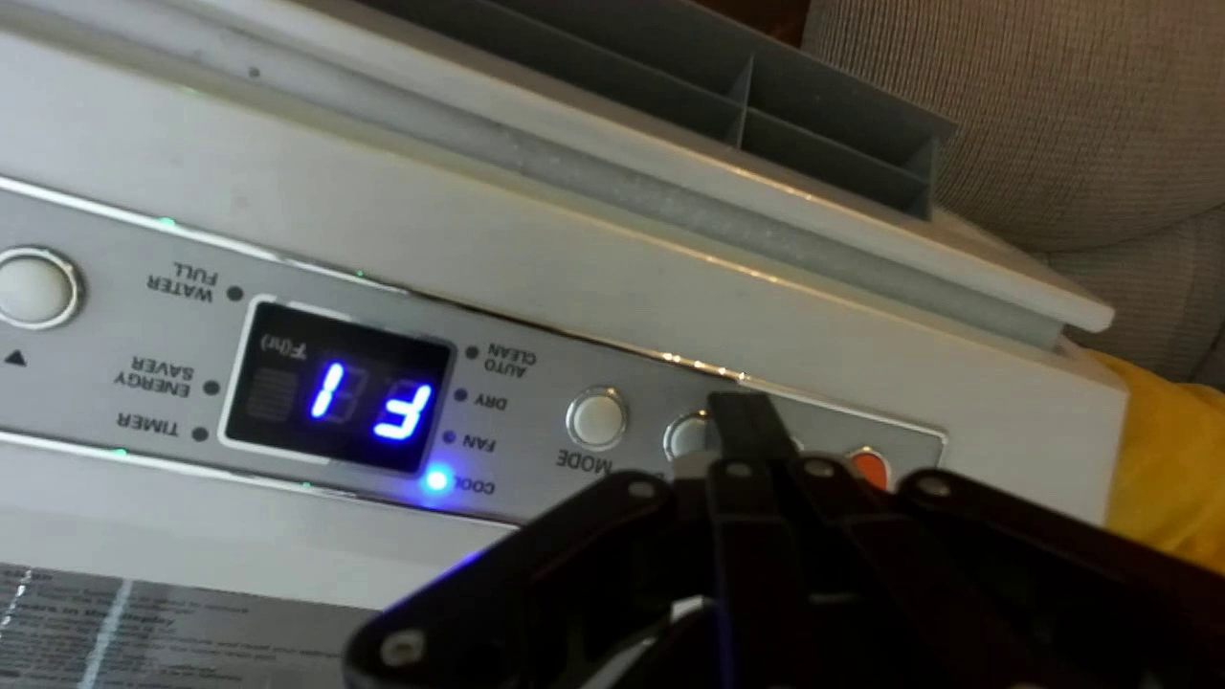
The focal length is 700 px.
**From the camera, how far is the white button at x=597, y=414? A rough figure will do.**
17cm

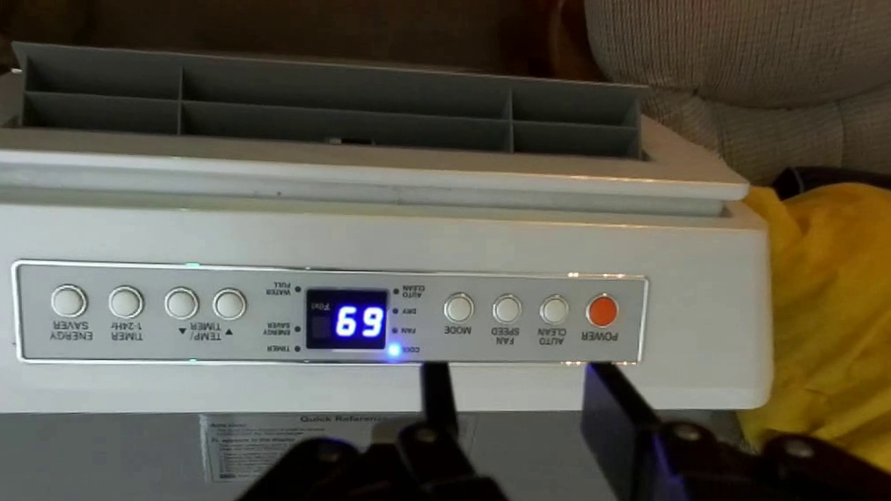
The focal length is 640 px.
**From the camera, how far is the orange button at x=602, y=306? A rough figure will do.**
34cm

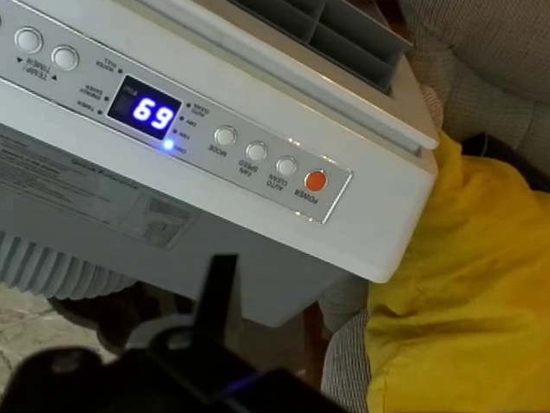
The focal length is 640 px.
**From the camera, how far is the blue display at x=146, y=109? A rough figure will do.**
42cm

